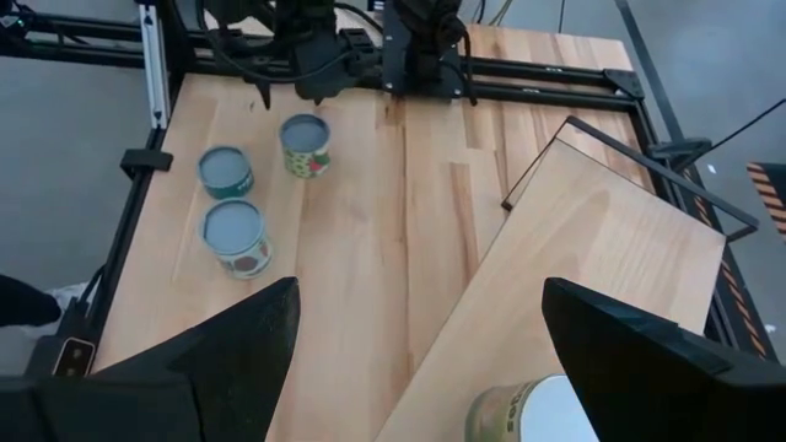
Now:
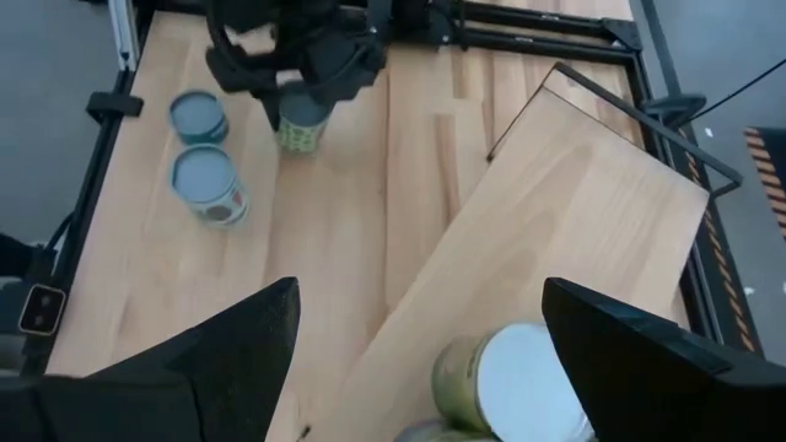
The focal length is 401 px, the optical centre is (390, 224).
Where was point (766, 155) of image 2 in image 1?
[772, 190]
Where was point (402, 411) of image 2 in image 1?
out of view
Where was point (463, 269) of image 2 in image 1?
[490, 317]
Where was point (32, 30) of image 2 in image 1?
[62, 89]
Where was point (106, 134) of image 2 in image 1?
[137, 188]
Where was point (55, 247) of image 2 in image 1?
[87, 299]
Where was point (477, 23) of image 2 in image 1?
[485, 77]
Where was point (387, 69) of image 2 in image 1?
[403, 122]
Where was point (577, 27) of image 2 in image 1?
[580, 78]
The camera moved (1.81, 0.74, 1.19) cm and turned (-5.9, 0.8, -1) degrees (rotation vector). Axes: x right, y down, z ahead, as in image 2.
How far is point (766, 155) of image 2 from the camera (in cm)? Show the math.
Match in image 1: (772, 190)
Lens distortion: small
Without the rotation = (772, 190) rotated by (5.9, -0.8, 1) degrees = (767, 155)
Parallax in x = 767 − 766 = 1 px, too small to triangulate
Depth by eye ≈ 183.7 cm
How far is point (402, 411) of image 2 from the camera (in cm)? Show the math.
Match in image 1: out of view, so can't triangulate
Depth by eye ≈ 28.4 cm
